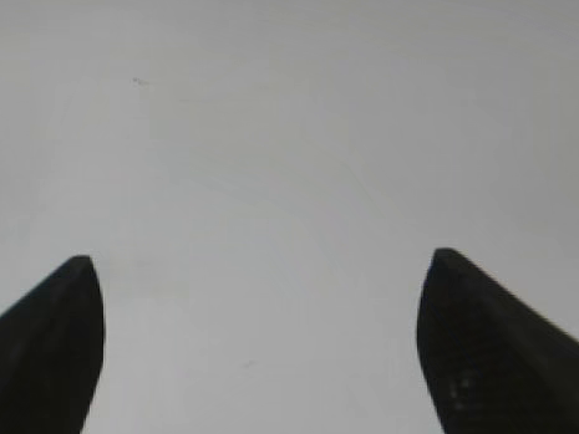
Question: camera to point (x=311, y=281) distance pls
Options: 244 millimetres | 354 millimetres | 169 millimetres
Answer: 354 millimetres

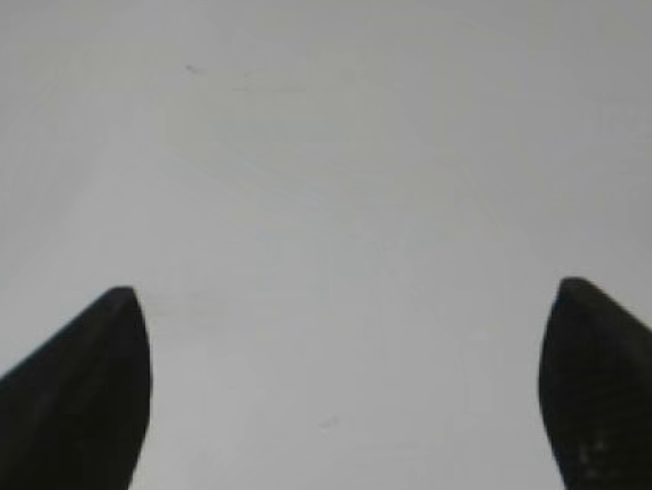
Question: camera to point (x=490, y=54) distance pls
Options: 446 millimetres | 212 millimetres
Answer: 446 millimetres

